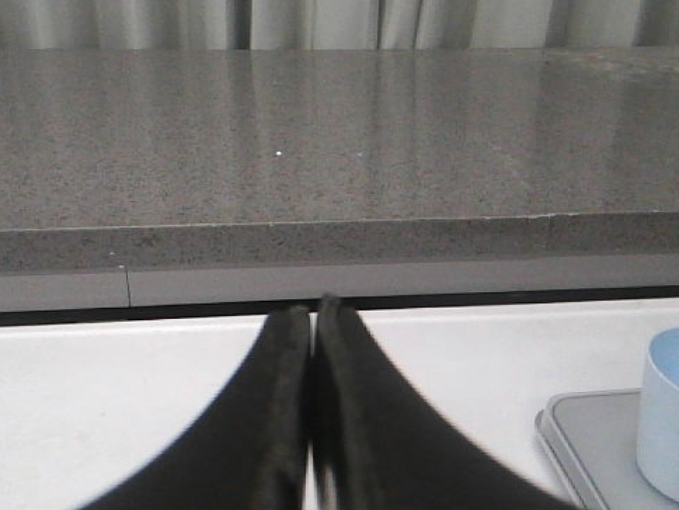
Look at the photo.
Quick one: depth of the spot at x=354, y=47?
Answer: 1.142 meters.
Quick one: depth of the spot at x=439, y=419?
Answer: 0.083 meters.
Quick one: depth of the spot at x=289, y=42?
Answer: 1.145 meters.
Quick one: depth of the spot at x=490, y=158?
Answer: 0.723 meters.
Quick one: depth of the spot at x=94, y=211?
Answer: 0.589 meters.
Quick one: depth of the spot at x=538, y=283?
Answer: 0.658 meters.
